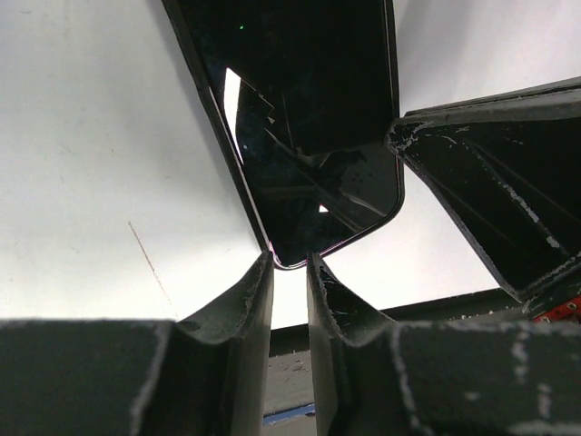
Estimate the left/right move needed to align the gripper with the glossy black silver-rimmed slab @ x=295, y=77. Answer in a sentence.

I need to move sideways to line up with the glossy black silver-rimmed slab @ x=295, y=77, and the move is 0.4 centimetres to the right.

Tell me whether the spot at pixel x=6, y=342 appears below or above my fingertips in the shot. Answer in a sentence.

The spot at pixel x=6, y=342 appears below the fingertips in the shot.

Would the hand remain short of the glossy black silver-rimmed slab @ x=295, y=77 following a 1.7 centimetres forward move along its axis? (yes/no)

yes

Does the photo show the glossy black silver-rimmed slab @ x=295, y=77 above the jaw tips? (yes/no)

Yes.

